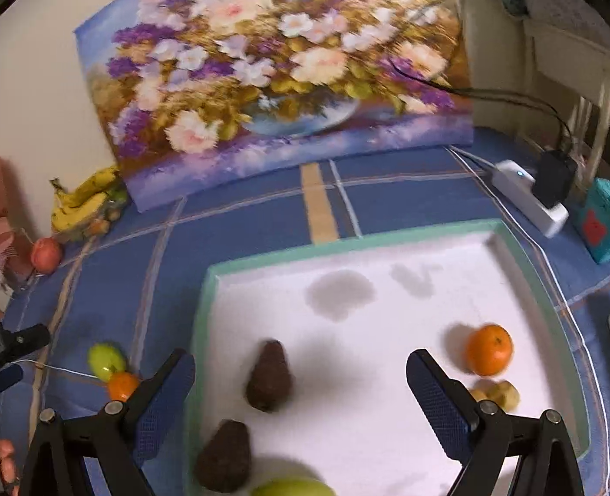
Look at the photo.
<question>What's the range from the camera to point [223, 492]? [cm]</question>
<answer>About 11.0 centimetres.</answer>
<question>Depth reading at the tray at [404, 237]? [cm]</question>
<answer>About 22.5 centimetres.</answer>
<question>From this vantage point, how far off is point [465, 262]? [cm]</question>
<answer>About 22.1 centimetres.</answer>
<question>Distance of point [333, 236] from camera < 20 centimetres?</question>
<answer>No.</answer>
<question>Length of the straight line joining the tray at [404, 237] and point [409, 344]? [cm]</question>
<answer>About 9.3 centimetres.</answer>
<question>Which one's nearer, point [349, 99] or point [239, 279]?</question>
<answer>Point [239, 279].</answer>
